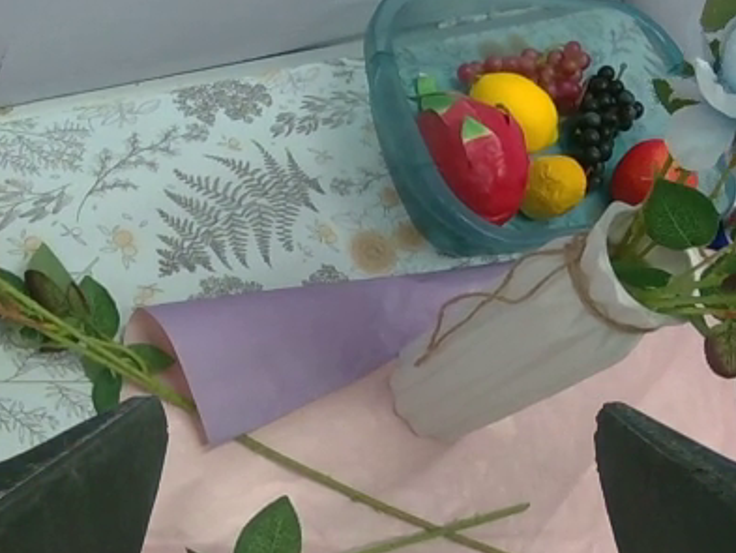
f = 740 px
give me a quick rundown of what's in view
A white vase with twine around its neck and flowers in it lies on pink and purple wrapping paper, with loose green stems to the left and below. Above it is a translucent teal container of fruit, including a dragon fruit, grapes and yellow lemon-like fruit. The surface behind has a botanical print with ferns, and two dark gripper fingers show at the bottom corners.
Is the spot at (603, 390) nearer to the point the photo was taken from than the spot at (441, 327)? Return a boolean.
false
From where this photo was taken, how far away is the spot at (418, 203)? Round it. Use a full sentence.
The z-distance from the camera to the spot at (418, 203) is 60 centimeters.
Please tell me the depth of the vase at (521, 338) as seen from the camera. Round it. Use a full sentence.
The depth of the vase at (521, 338) is 42 centimeters.
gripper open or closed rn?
Open, fingers wide apart
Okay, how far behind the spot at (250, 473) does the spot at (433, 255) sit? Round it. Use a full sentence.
Taking the spot at (250, 473) as the reference, the spot at (433, 255) is farther away by 14 centimeters.
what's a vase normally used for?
It's used to hold and display flowers.
